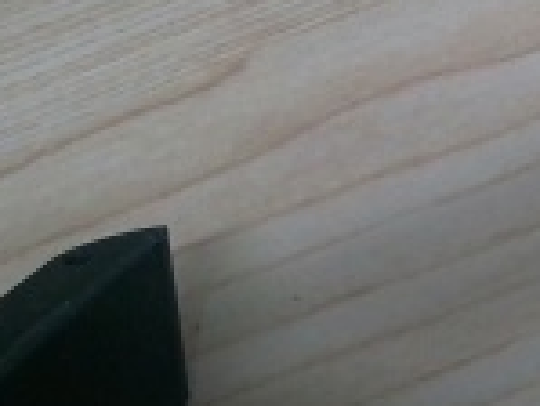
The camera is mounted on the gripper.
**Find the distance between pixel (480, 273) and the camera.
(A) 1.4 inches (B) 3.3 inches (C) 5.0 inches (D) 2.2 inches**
C

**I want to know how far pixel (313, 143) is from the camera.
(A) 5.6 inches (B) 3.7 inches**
A

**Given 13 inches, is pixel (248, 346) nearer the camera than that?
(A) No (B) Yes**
B

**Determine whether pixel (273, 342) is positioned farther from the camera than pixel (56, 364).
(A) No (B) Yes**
B

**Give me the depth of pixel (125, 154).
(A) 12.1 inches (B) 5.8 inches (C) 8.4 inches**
B

